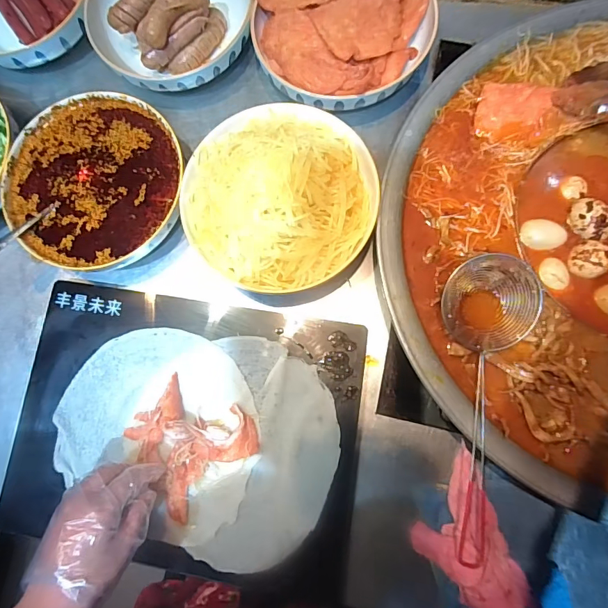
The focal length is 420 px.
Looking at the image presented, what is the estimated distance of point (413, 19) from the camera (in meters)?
0.532

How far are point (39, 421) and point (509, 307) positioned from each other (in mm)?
554

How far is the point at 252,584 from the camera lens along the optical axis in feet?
1.487

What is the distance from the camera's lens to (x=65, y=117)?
50.4 cm

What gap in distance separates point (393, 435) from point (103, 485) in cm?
31.6

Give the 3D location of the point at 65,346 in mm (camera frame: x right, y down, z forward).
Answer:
(-296, 53, 494)

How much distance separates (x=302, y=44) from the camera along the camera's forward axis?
0.507m

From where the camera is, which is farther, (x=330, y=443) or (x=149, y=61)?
(x=149, y=61)

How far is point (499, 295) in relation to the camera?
18.84 inches

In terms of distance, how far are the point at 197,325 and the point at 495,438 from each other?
34.4cm

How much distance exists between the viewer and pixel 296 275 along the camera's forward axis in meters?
0.471

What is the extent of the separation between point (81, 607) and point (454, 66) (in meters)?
0.664

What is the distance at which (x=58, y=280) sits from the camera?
20.28 inches

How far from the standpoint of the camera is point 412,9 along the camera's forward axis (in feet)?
1.733

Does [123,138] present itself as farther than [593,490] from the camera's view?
Yes

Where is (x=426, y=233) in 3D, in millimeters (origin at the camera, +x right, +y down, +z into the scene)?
(136, -81, 489)

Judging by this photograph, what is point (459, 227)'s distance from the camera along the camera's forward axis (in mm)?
492

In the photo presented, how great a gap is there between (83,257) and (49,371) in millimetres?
147

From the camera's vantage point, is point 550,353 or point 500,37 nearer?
point 550,353

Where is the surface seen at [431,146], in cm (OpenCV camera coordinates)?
(14.9, -18.7, 50.6)

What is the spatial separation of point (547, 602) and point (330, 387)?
30.7cm
